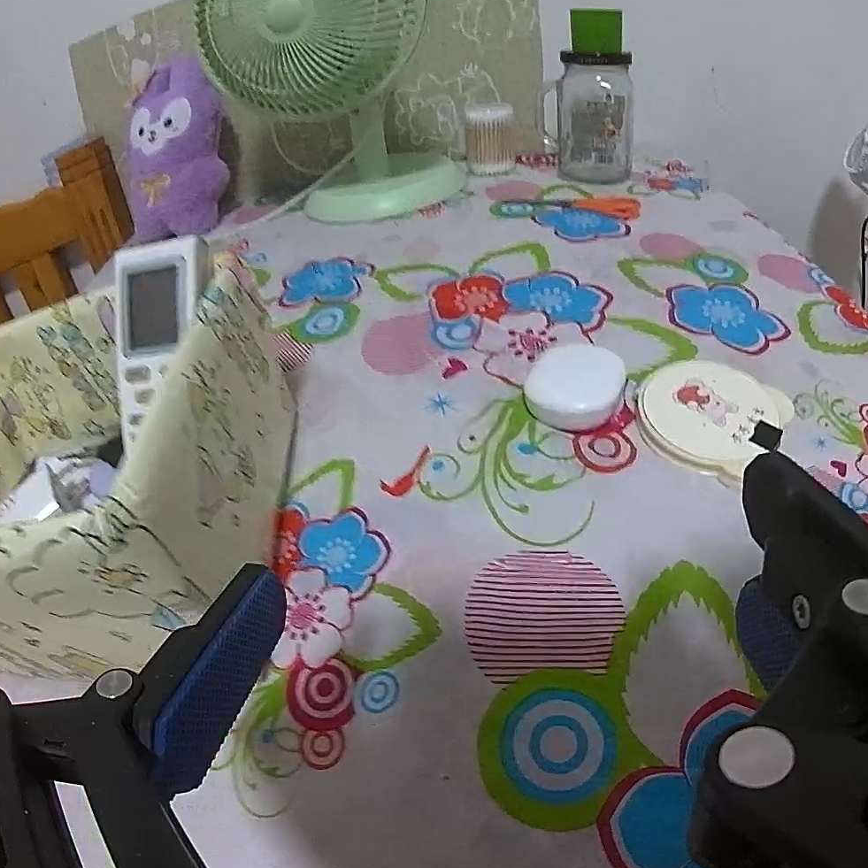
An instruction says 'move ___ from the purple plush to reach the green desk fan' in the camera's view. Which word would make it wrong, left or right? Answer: Left
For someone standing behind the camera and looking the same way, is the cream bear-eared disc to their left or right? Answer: Right
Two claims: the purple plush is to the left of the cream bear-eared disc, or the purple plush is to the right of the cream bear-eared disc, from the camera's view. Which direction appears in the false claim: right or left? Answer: Right
